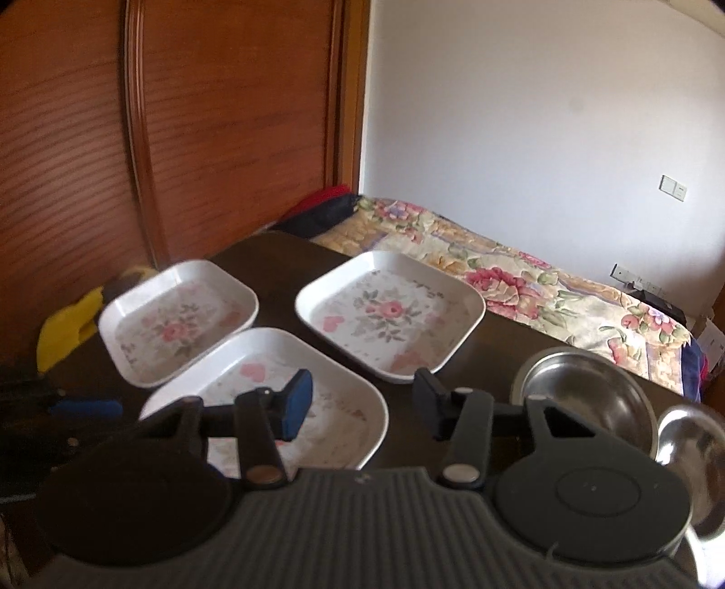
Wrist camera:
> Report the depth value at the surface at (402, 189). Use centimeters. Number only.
214.2
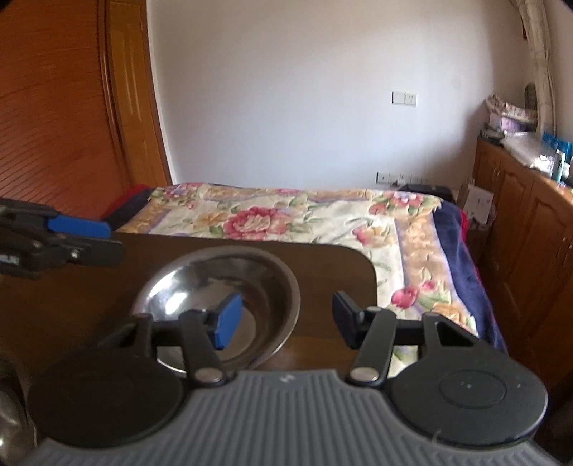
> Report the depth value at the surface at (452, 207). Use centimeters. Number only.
94.3
